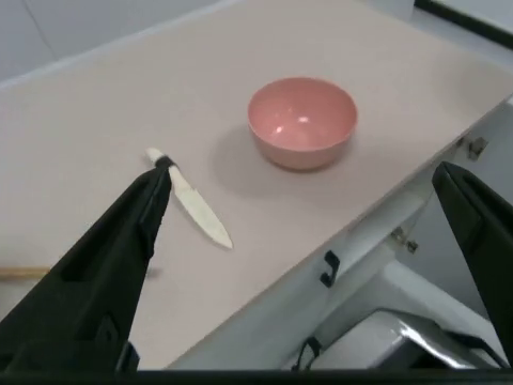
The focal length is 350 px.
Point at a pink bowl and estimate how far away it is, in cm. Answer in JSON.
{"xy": [300, 108], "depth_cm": 52.6}
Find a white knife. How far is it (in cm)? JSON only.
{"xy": [193, 203], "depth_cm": 45.0}
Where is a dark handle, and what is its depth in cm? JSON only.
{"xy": [329, 281], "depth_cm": 57.6}
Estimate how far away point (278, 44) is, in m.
0.70
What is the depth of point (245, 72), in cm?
64.1
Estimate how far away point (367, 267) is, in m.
1.07
